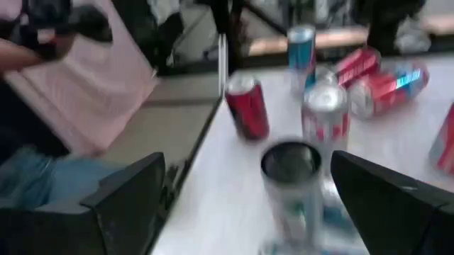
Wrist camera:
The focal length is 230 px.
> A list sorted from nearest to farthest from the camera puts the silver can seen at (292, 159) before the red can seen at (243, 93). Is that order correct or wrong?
correct
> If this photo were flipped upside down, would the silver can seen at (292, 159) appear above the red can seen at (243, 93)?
yes
